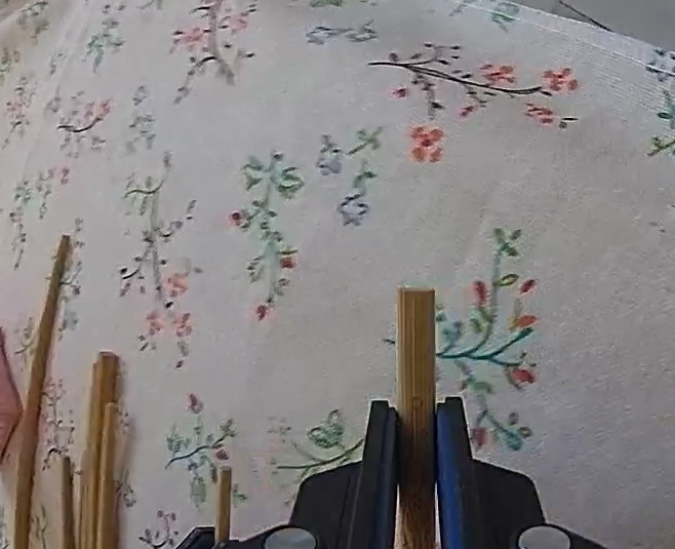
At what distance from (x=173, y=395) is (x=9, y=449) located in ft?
0.605

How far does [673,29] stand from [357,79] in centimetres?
30.1

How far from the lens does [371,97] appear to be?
178 mm

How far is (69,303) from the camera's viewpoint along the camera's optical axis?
28.6 centimetres

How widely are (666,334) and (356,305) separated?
8.4cm

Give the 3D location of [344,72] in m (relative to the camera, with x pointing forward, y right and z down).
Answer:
(0.187, 0.001, -0.062)

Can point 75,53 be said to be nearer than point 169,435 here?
No

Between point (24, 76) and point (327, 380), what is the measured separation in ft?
1.091

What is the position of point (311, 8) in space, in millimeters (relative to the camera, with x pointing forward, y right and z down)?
(213, -11, -95)

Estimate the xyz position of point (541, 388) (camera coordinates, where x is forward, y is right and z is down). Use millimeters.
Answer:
(139, 46, 26)

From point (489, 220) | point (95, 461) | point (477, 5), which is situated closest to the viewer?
point (489, 220)

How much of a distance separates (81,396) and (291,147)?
0.523 ft

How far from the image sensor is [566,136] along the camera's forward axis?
0.147 meters

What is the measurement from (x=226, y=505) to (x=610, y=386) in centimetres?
13.2

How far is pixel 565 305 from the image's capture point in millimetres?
137

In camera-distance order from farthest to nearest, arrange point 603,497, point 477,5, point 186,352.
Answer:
1. point 186,352
2. point 477,5
3. point 603,497

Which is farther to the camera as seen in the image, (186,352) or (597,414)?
(186,352)

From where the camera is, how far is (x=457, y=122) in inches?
6.29

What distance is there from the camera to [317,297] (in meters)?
0.185

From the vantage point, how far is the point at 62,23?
349mm

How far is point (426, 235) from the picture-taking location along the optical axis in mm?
162

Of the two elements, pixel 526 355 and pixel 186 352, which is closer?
pixel 526 355

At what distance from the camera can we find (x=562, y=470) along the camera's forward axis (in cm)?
13.3
